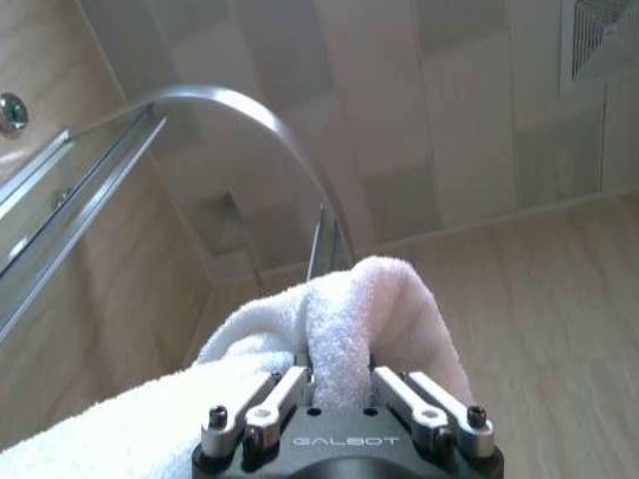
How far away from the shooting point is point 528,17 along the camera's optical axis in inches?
51.60

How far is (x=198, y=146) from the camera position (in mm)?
1709

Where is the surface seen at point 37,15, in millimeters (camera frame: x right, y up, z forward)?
(-1013, 602, 1353)

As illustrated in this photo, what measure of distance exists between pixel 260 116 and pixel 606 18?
3.832 ft

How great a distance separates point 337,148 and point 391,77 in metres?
0.303

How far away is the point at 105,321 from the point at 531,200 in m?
1.732

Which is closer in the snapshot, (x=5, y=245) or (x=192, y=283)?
(x=5, y=245)

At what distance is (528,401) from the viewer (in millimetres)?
1176

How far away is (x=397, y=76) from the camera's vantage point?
145.1cm

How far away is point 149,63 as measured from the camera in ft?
5.026

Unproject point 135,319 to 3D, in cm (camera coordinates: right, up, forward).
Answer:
(-74.5, -24.4, 154.2)

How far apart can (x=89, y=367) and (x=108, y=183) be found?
616mm

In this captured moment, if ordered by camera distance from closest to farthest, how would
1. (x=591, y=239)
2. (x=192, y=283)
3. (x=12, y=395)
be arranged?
(x=12, y=395) → (x=591, y=239) → (x=192, y=283)

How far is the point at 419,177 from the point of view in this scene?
1.628m

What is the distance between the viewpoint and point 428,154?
1575mm

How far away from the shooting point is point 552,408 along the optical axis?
1141 millimetres

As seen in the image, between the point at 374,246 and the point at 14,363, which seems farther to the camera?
the point at 374,246

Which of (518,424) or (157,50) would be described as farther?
(157,50)

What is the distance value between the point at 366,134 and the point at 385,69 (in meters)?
0.208

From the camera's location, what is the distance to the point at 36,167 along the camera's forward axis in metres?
1.248

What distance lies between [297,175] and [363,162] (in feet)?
0.952

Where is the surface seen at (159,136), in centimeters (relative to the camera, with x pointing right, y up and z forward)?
(-72.0, 34.7, 171.0)

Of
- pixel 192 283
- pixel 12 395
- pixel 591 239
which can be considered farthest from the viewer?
pixel 192 283
